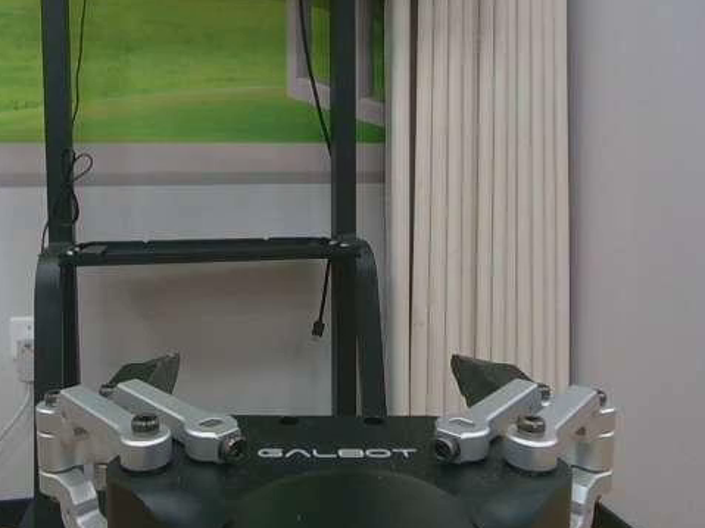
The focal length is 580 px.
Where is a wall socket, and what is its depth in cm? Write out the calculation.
Position in the image: (19, 325)
Opposite edges: (21, 316), (21, 380)
Apparent size = 380 - 316 = 64 px
Real size ~ 12.4 cm
Distance = focal length * real size / apparent size = 580 * 12.4 / 64 = 112.4 cm
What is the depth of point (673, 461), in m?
0.95
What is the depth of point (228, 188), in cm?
116.4
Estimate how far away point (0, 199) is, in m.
1.09
